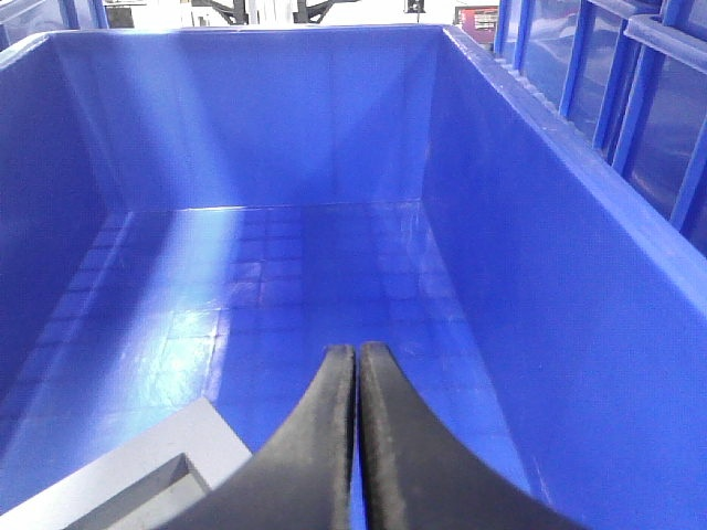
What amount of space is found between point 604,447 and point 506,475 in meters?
0.09

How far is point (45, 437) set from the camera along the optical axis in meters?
0.32

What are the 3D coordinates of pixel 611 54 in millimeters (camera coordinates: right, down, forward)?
(277, -208, 586)

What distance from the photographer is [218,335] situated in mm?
394

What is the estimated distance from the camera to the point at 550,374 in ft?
0.87

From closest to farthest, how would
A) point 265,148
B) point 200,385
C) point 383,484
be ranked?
point 383,484 → point 200,385 → point 265,148

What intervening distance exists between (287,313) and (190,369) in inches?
3.22

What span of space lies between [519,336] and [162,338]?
0.24m

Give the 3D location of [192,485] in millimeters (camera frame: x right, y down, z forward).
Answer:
(-65, 97, 226)

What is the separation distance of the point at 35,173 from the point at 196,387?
0.20 m

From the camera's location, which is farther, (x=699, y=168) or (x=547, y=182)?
(x=699, y=168)

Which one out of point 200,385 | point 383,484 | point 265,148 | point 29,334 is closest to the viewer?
point 383,484

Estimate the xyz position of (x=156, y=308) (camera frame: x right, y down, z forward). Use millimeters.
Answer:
(-150, 46, 420)

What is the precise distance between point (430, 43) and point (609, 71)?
247 millimetres

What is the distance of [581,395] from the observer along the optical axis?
23.6 centimetres

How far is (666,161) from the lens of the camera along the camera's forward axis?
1.540 feet

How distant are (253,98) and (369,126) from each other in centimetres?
10.7

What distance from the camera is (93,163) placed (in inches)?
19.76

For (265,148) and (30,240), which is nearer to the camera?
(30,240)

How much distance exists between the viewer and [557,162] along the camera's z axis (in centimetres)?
25.1

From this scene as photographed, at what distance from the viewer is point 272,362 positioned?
14.56 inches

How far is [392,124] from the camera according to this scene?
50.5 centimetres

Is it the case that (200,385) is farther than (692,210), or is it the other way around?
(692,210)
